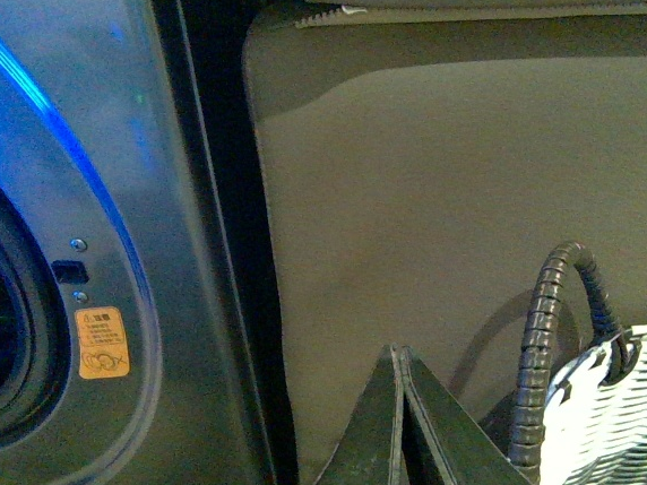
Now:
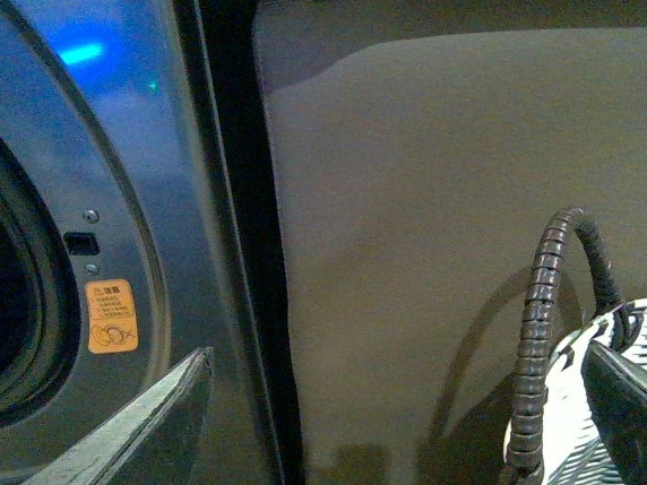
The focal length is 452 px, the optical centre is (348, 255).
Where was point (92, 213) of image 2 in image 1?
[80, 242]
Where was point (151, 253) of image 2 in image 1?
[141, 281]
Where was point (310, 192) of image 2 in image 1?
[304, 218]
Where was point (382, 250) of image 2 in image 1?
[378, 274]
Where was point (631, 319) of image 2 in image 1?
[629, 347]
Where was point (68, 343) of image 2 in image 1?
[58, 368]
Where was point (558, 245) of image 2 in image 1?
[558, 286]
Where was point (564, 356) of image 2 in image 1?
[562, 390]
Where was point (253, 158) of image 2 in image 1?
[246, 184]
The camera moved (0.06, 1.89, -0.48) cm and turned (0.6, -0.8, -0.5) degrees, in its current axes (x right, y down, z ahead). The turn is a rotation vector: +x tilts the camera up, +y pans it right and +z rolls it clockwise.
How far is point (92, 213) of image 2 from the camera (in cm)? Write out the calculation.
Match in image 1: (80, 242)
Lens distortion: small
With the camera's turn undone = (80, 242) rotated by (-0.6, 0.8, 0.5) degrees = (89, 245)
Shift in y = 245 - 213 = 32 px
Pixels from centre = 245 - 255 = -10 px
Depth = (focal length * move down - pixels from centre * move ahead) / shift = (452 * 1.89 - (-10) * (-0.48)) / 32 = (854.28 - 4.8) / 32 = 849.48 / 32 = 26.5 cm
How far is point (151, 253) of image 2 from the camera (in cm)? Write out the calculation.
Match in image 1: (141, 281)
Lens distortion: small
With the camera's turn undone = (141, 281) rotated by (-0.6, 0.8, 0.5) degrees = (148, 284)
Shift in y = 284 - 253 = 31 px
Pixels from centre = 284 - 255 = 29 px
Depth = (focal length * move down - pixels from centre * move ahead) / shift = (452 * 1.89 - 29 * (-0.48)) / 31 = (854.28 - (-13.92)) / 31 = 868.2 / 31 = 28.0 cm
